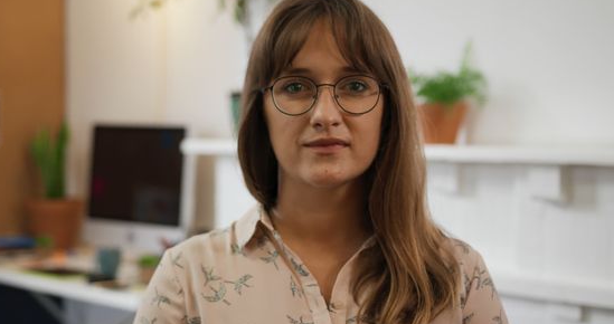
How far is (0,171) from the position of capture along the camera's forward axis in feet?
11.9

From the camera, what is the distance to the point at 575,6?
7.53 ft

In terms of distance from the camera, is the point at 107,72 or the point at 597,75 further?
the point at 107,72

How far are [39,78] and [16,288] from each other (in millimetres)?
955

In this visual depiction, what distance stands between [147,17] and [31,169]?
88cm

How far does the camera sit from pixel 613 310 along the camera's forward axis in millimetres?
2159

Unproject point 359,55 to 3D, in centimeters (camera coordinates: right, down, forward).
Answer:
(8, -16, 125)

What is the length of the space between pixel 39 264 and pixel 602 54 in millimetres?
2231

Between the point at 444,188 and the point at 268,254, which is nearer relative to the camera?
the point at 268,254

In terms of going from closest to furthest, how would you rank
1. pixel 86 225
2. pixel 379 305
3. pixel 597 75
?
pixel 379 305 < pixel 597 75 < pixel 86 225

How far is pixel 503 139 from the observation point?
245 cm

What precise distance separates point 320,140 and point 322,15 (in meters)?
0.20

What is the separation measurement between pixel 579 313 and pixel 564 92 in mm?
617

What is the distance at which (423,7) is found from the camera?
264 centimetres

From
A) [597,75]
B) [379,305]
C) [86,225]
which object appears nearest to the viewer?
[379,305]

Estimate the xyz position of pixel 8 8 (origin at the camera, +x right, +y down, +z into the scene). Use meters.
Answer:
(-1.32, -0.68, 3.61)

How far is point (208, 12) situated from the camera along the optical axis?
340 cm

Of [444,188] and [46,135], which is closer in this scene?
[444,188]

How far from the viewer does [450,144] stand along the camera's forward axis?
2.46m

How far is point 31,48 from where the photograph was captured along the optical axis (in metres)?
3.70

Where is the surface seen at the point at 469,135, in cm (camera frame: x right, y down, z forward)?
(50, -8, 254)

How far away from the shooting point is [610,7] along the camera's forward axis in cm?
223

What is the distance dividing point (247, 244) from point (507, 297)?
124cm
